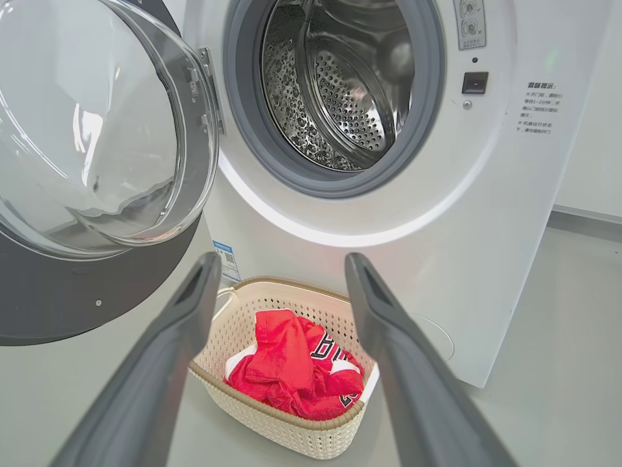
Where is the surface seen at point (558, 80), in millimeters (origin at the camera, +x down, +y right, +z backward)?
(-127, 204, -293)

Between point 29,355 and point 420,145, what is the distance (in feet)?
2.71

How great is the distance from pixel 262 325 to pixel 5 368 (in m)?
0.57

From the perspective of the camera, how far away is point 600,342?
576mm

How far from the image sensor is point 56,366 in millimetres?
561

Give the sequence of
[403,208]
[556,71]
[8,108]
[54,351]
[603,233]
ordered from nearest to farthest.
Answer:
[8,108]
[556,71]
[403,208]
[54,351]
[603,233]

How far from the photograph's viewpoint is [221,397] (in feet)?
1.33

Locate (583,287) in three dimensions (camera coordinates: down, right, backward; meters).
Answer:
(0.111, 0.557, -0.699)

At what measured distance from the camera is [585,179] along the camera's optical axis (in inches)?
32.09

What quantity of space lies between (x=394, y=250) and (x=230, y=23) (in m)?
0.36

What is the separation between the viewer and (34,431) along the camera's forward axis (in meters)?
0.44

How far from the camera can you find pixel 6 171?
228 millimetres

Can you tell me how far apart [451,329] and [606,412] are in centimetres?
25.6

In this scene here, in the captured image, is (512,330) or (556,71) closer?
(556,71)

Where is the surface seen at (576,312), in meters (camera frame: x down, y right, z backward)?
(0.151, 0.500, -0.639)

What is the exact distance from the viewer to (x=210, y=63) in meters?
0.44

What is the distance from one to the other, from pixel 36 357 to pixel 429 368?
0.82 metres

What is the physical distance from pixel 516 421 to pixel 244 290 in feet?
1.48

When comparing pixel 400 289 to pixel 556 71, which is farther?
pixel 400 289

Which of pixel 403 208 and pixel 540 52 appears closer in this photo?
pixel 540 52

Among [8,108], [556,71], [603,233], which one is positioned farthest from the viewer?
[603,233]

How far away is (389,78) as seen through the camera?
1.886 ft

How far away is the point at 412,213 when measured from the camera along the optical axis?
0.43 m
